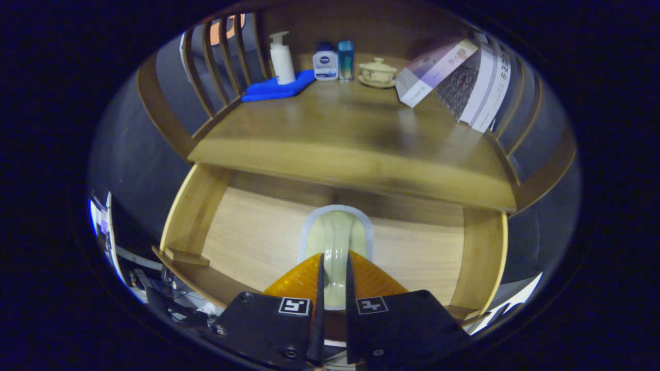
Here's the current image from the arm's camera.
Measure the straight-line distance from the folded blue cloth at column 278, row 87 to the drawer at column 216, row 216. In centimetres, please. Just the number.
32.8
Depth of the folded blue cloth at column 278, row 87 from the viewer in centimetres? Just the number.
26.8
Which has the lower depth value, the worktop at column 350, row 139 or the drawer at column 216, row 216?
worktop
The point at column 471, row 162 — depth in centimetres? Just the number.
17.0
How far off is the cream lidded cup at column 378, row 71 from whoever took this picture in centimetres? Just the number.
24.1
